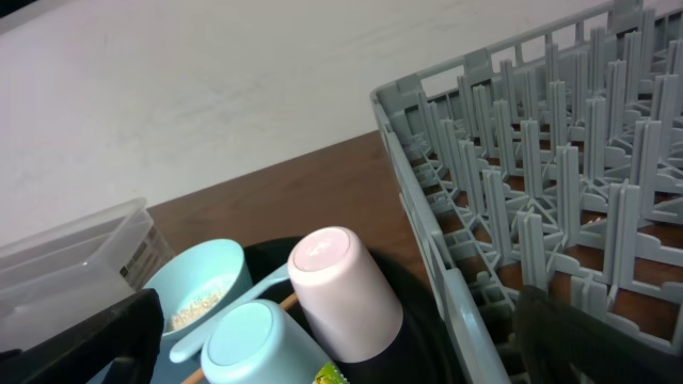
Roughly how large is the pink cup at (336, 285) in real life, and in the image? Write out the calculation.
Physical size ~ 10.3 cm
Opposite edges: (307, 236), (378, 354)
Size in pixels = sqrt((378 - 307)**2 + (354 - 236)**2) = 138 px
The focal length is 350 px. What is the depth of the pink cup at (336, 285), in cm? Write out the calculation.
Depth = focal length * physical size / size in pixels = 350 * 10.3 / 138 = 26.1 cm
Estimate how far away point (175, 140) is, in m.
0.614
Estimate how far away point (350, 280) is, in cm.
23.7
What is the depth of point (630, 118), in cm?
35.8
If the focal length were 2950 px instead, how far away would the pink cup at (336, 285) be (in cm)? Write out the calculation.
Depth = focal length * physical size / size in pixels = 2950 * 10.3 / 138 = 220.2 cm
